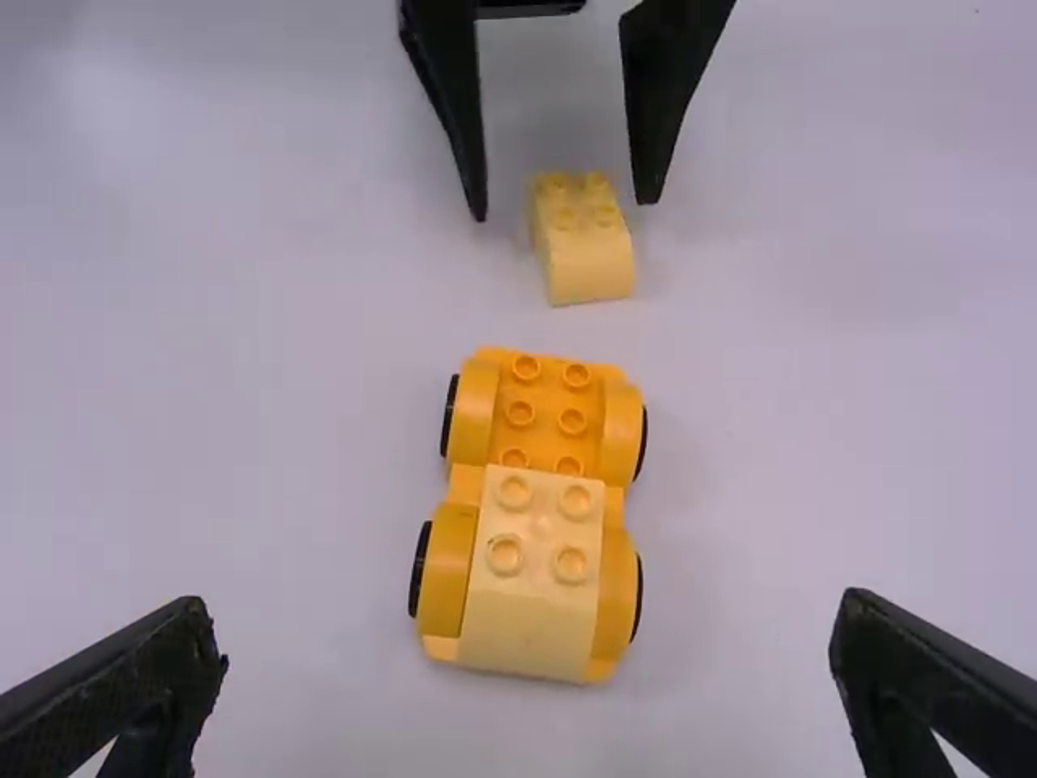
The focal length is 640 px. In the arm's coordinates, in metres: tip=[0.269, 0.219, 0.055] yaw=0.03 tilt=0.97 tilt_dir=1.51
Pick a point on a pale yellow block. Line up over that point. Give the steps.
Pale yellow block: pixel (535, 582)
Where the gripper would land: (484, 688)
Gap right in the image: about 0.010 m
Gap up in the image: about 0.021 m
Image right, in the arm's axes = (cos(yaw), sin(yaw)) = (cos(0.03), sin(0.03)) = (1.000, 0.030)
Image up, in the arm's axes = (-sin(yaw), cos(yaw)) = (-0.030, 1.000)
Move = gap right * image right + gap up * image up = 0.010 * (1.000, 0.030) + 0.021 * (-0.030, 1.000) = (0.009, 0.021) m
Target = tip + move = (0.269, 0.219) + (0.009, 0.021) = (0.278, 0.240) m
Length of the move = sqrt(0.009^2 + 0.021^2) = 0.023 m
Lined up before the move (within 0.02 m)? 0.023 >= 0.02, so no
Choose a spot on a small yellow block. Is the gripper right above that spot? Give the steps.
Small yellow block: pixel (577, 226)
Where the gripper would land: (484, 688)
Gap right in the image: about 0.029 m
Gap up in the image: about 0.152 m
Image right, in the arm's axes = (cos(yaw), sin(yaw)) = (cos(0.03), sin(0.03)) = (1.000, 0.030)
Image up, in the arm's axes = (-sin(yaw), cos(yaw)) = (-0.030, 1.000)
Move = gap right * image right + gap up * image up = 0.029 * (1.000, 0.030) + 0.152 * (-0.030, 1.000) = (0.024, 0.153) m
Target = tip + move = (0.269, 0.219) + (0.024, 0.153) = (0.293, 0.372) m
Length of the move = sqrt(0.024^2 + 0.153^2) = 0.155 m
Lined up (within 0.02 m)? 0.155 >= 0.02, so no
